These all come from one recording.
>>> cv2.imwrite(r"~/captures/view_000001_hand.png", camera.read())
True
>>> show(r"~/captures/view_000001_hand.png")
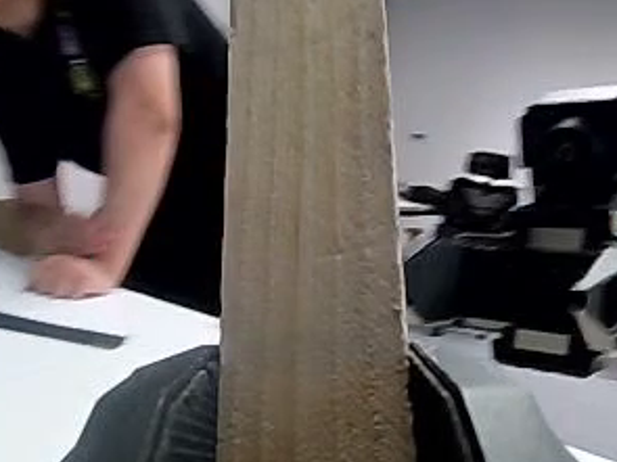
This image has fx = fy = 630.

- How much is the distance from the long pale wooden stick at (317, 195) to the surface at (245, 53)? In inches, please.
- 1.2 in
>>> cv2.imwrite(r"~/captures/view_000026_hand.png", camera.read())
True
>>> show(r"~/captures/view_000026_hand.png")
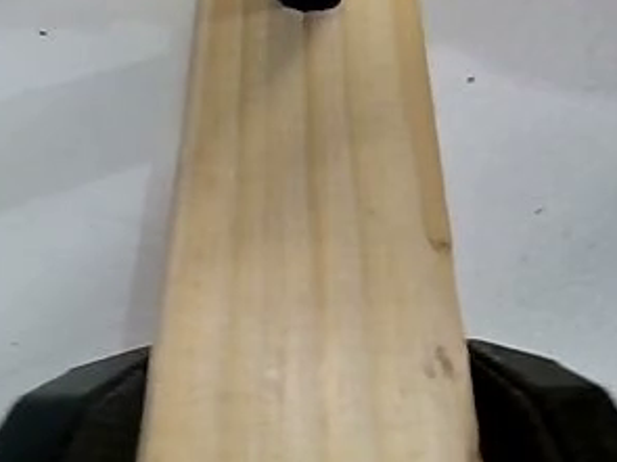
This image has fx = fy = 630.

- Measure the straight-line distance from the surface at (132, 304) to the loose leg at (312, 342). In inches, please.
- 1.5 in
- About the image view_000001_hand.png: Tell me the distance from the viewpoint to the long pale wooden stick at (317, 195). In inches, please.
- 4.0 in
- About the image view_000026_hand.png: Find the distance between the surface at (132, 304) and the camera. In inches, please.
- 4.0 in
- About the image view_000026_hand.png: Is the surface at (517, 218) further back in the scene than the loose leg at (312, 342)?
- yes
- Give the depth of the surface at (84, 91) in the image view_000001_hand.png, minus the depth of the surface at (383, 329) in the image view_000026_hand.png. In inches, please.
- 35.7 in
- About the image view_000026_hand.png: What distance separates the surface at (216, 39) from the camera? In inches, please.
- 4.3 in
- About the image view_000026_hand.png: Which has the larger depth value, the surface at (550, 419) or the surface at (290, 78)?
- the surface at (290, 78)
